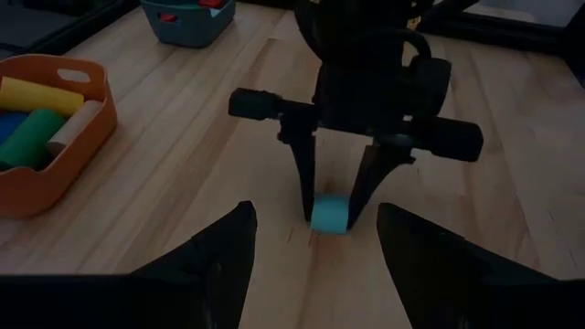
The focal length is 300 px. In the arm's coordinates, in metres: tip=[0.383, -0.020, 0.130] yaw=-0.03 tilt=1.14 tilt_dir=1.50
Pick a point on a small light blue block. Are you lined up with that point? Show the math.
Small light blue block: at (330, 217)
Spot straight below the gripper: (294, 328)
Offset right in the picture ≈ 0.028 m
Offset up in the picture ≈ 0.077 m
Picture right, in the arm's axes = (cos(yaw), sin(yaw)) = (cos(-0.03), sin(-0.03)) = (1.000, -0.030)
Picture up, in the arm's axes = (-sin(yaw), cos(yaw)) = (0.030, 1.000)
Move = offset right * picture right + offset up * picture up = 0.028 * (1.000, -0.030) + 0.077 * (0.030, 1.000) = (0.030, 0.076) m
Target = tip + move = (0.383, -0.020) + (0.030, 0.076) = (0.413, 0.056) m
Length of the move = sqrt(0.030^2 + 0.076^2) = 0.082 m
Lined up (within 0.02 m)? 0.082 >= 0.02, so no
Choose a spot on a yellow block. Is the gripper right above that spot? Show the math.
Yellow block: at (27, 96)
Spot straight below the gripper: (294, 328)
Offset right in the picture ≈ -0.252 m
Offset up in the picture ≈ 0.173 m
Picture right, in the arm's axes = (cos(yaw), sin(yaw)) = (cos(-0.03), sin(-0.03)) = (1.000, -0.030)
Picture up, in the arm's axes = (-sin(yaw), cos(yaw)) = (0.030, 1.000)
Move = offset right * picture right + offset up * picture up = -0.252 * (1.000, -0.030) + 0.173 * (0.030, 1.000) = (-0.247, 0.181) m
Target = tip + move = (0.383, -0.020) + (-0.247, 0.181) = (0.136, 0.161) m
Length of the move = sqrt((-0.247)^2 + 0.181^2) = 0.306 m
Lined up (within 0.02 m)? 0.306 >= 0.02, so no
